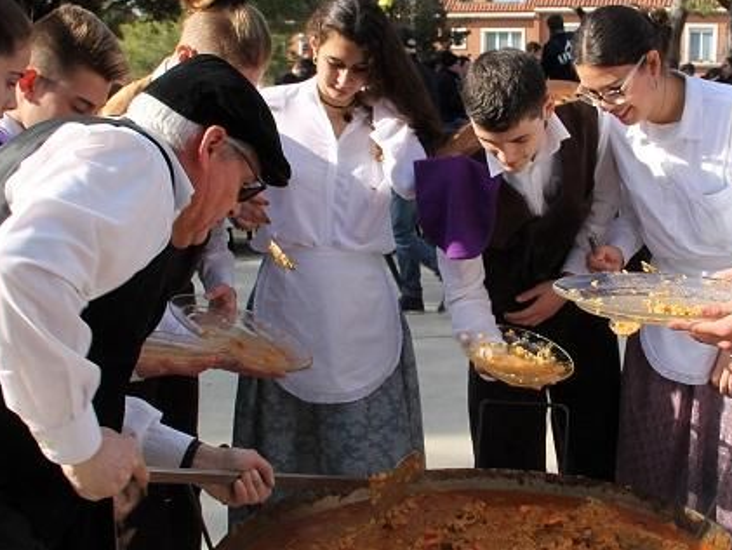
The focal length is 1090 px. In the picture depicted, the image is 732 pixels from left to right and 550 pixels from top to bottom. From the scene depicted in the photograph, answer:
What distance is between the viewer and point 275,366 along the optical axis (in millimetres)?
2617

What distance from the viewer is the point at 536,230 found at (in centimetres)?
294

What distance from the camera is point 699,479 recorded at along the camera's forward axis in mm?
2843

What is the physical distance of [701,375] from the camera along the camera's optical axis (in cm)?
278

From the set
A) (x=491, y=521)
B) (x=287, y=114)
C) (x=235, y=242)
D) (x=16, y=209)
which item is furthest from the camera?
(x=235, y=242)

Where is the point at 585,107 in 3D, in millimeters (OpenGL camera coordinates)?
(603, 462, -2974)

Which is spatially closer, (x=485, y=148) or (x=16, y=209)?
(x=16, y=209)

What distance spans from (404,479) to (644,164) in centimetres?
108

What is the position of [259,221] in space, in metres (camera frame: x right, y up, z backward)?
(-0.28, 0.14, -2.88)

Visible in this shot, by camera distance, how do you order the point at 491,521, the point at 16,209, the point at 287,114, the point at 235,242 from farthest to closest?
the point at 235,242, the point at 287,114, the point at 491,521, the point at 16,209

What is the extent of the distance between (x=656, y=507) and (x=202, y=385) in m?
3.56

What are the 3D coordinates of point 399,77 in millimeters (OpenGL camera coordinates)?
(91, 536, -2966)

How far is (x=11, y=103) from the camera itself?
2570 millimetres

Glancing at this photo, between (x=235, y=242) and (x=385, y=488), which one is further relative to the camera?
(x=235, y=242)

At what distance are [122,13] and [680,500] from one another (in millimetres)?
17996

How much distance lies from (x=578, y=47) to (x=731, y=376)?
93 cm

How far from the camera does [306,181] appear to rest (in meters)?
2.94

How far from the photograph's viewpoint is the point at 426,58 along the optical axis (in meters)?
15.0

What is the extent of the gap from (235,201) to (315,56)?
4.58 feet

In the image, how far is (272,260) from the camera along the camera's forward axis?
3.06 m

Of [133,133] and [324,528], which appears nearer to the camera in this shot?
[133,133]

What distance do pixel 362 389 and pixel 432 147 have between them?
690 millimetres

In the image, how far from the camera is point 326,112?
2.97m
